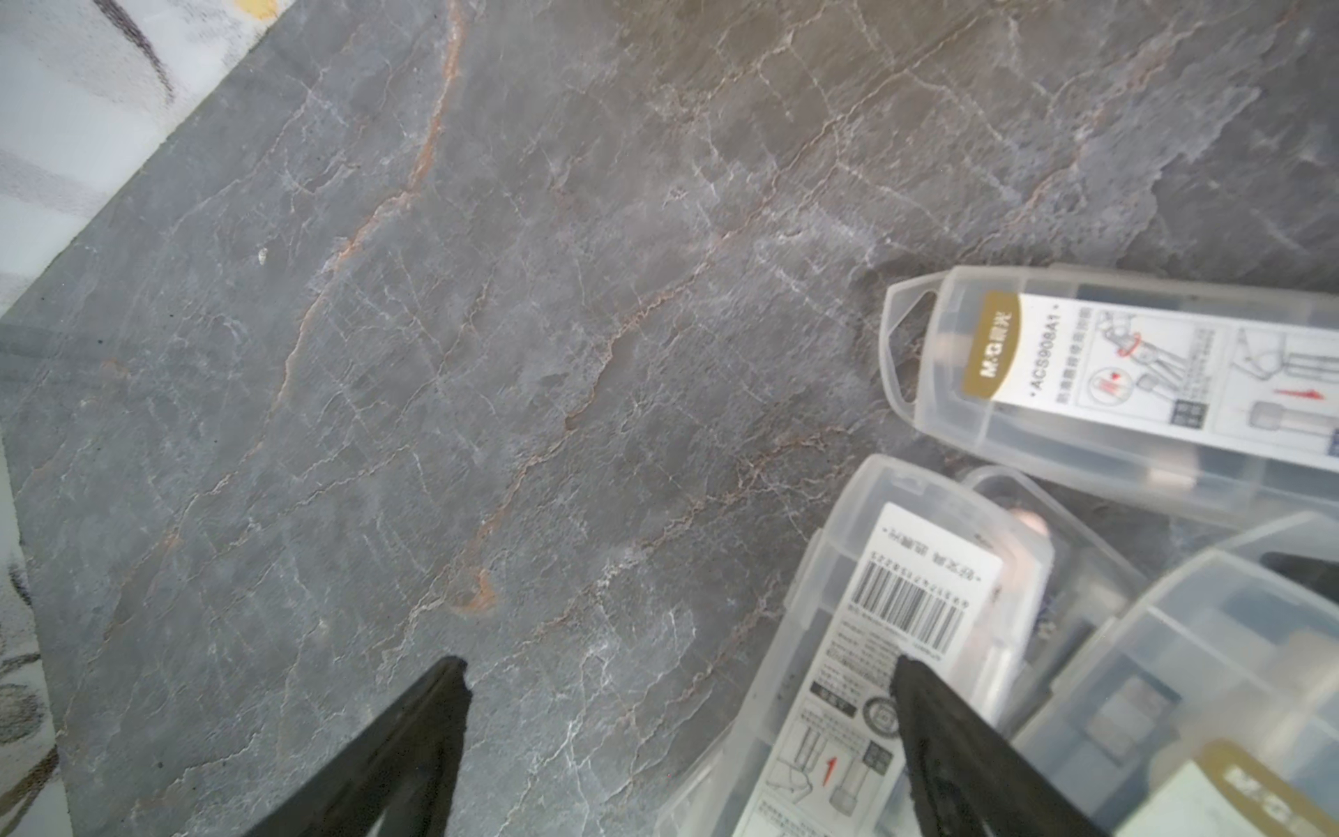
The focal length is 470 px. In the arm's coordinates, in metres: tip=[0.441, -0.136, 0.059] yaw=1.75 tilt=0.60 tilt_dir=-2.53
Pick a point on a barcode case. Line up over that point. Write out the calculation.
Barcode case: pixel (921, 617)
Going straight down, the gripper lands at: (725, 603)
Error right in the image ≈ 0.047 m
Error up in the image ≈ 0.011 m (measured in the arm's xy plane; from this camera angle, the point appears below the landing spot)
Image right, in the arm's axes = (cos(yaw), sin(yaw)) = (cos(1.75), sin(1.75)) = (-0.178, 0.984)
Image up, in the arm's axes = (-sin(yaw), cos(yaw)) = (-0.984, -0.178)
Move = error right × image right + error up × image up = 0.047 × (-0.178, 0.984) + 0.011 × (-0.984, -0.178) = (-0.019, 0.044) m
Goal = tip + move = (0.441, -0.136) + (-0.019, 0.044) = (0.422, -0.092) m
Length of the move = √((-0.019)² + 0.044²) = 0.048 m
Lined up before moving (within 0.02 m)? 0.048 ≥ 0.02, so no
